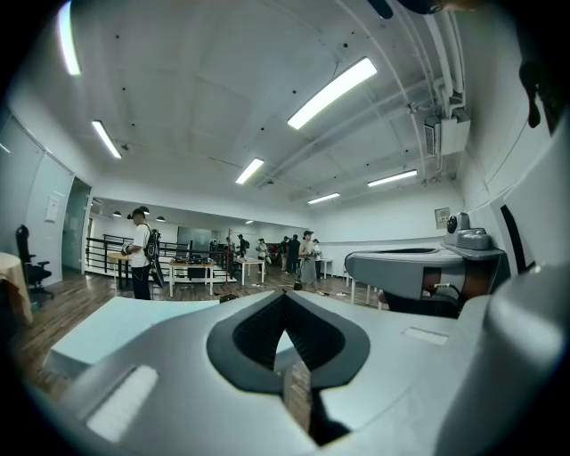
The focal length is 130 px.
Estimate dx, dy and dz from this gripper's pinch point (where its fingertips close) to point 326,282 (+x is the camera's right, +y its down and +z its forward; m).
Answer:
(1.426, 1.888, 4.138)

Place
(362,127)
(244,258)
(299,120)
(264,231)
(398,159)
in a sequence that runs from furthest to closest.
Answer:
(264,231) > (244,258) > (398,159) > (362,127) > (299,120)

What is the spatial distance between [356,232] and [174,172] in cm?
628.6

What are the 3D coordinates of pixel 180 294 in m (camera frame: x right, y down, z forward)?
(-2.301, 1.525, 2.349)

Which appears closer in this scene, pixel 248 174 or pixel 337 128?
pixel 337 128

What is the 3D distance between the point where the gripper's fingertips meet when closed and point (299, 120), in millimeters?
1888

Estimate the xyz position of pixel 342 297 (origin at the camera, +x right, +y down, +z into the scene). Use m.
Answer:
(1.408, 1.748, 2.869)

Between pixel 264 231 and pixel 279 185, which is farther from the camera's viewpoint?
pixel 264 231

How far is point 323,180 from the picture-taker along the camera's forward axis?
13.584 ft

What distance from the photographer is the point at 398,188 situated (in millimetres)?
3431

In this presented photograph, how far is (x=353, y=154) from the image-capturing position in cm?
281.3

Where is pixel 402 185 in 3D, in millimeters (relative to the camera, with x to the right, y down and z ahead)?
(3640, -1241, 3270)

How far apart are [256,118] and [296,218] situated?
13.690 feet

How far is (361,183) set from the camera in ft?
12.51

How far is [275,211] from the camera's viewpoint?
5213 mm

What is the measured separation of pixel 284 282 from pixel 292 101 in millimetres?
4704

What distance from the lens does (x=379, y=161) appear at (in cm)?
285.6

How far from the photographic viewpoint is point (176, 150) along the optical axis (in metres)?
2.68

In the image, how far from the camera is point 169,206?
3078mm

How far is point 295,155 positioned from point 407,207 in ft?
12.01

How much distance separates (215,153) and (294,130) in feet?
7.17

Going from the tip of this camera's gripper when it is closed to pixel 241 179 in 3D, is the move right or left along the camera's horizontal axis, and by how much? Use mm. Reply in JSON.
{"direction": "left", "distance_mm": 992}

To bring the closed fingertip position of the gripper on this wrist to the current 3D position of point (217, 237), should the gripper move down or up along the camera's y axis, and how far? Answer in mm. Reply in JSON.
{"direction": "down", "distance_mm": 599}

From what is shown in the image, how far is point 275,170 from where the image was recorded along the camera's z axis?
11.995 ft

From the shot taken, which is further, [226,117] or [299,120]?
[226,117]

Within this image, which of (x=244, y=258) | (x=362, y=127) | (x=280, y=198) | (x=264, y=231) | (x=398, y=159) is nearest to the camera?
(x=362, y=127)

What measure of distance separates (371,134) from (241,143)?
2.90m
